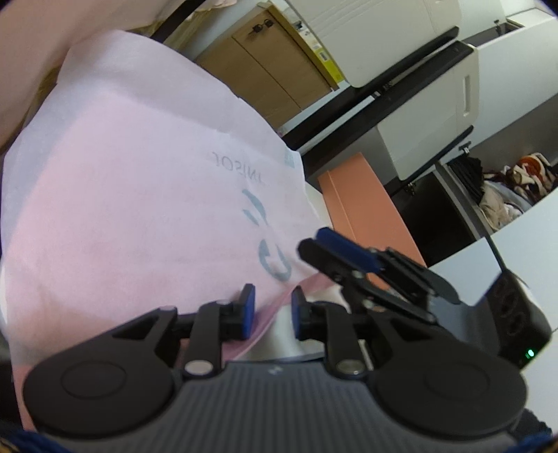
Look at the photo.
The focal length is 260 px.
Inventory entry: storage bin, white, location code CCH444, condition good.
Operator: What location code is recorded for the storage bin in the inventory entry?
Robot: The recorded location code is CCH444.
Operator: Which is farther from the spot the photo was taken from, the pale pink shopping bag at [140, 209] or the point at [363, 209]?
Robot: point at [363, 209]
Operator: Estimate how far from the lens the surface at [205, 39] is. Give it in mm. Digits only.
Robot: 831
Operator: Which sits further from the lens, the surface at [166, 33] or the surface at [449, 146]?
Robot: surface at [449, 146]
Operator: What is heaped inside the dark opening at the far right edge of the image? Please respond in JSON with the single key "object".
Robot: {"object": "pile of fabric or clothing"}
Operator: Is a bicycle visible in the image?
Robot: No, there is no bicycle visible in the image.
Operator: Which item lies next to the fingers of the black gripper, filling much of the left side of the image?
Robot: A pale pink, sheet-like item
